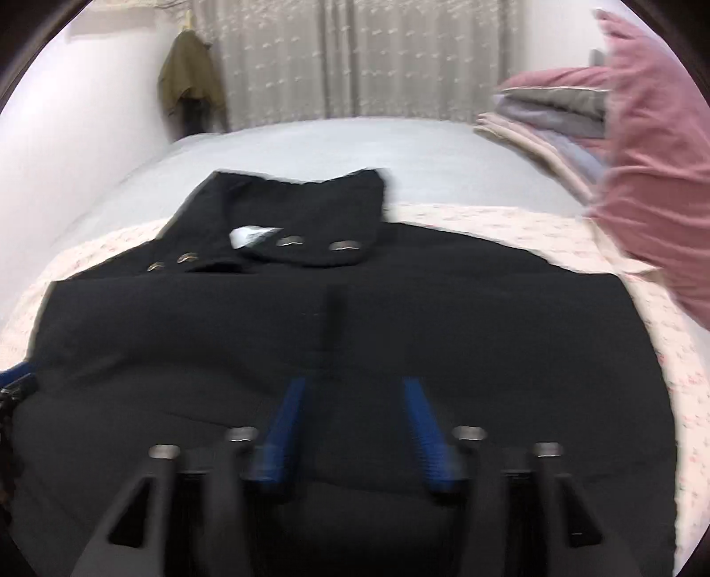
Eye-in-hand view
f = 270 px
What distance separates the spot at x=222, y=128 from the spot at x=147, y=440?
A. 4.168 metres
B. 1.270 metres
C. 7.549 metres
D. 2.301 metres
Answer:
D. 2.301 metres
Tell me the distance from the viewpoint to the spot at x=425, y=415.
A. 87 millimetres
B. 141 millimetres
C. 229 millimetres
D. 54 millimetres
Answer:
A. 87 millimetres
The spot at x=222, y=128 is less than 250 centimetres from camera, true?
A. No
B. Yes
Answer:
B. Yes
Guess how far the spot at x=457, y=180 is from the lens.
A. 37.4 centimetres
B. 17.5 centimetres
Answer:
A. 37.4 centimetres
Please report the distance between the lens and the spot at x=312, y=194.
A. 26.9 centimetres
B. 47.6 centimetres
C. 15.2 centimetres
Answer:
A. 26.9 centimetres
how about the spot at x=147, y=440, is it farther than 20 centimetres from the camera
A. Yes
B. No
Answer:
B. No
